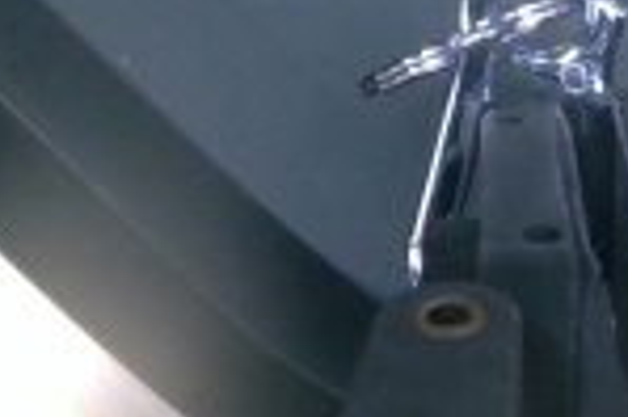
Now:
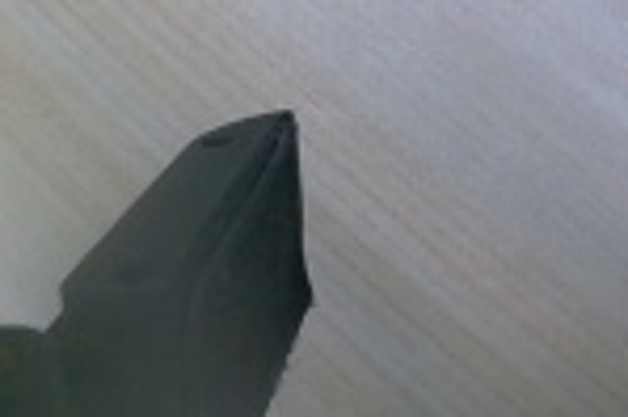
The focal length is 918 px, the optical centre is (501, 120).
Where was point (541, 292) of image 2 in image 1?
out of view
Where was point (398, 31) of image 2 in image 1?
out of view
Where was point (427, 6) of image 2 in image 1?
out of view
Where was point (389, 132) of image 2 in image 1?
out of view
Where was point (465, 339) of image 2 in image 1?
out of view
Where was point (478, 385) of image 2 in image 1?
out of view
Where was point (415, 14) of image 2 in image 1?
out of view
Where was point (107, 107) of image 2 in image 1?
out of view
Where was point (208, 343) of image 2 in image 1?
on the gripper
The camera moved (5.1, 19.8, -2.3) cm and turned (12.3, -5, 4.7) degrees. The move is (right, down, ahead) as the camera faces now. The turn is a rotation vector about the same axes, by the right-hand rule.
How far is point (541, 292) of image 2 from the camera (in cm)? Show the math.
In image 1: out of view, so can't triangulate
Depth ≈ 13.0 cm
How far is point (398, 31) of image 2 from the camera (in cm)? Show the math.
In image 1: out of view, so can't triangulate
Depth ≈ 13.8 cm
